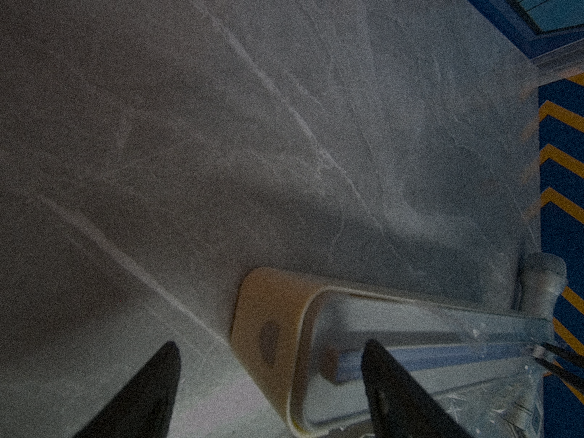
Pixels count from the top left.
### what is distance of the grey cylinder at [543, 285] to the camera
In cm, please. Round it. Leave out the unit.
39

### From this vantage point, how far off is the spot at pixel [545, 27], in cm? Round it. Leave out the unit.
45

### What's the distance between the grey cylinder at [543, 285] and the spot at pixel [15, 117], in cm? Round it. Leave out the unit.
57

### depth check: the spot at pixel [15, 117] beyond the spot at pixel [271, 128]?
No.

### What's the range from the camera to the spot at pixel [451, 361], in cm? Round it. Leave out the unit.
16

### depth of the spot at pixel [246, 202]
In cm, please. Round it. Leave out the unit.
14

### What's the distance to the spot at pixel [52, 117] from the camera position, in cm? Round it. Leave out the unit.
9

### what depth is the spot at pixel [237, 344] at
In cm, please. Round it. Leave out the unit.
13

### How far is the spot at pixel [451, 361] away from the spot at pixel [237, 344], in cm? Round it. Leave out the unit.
13

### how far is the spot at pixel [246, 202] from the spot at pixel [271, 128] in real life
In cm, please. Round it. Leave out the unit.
5

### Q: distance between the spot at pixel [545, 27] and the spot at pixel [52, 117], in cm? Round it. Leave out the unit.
68

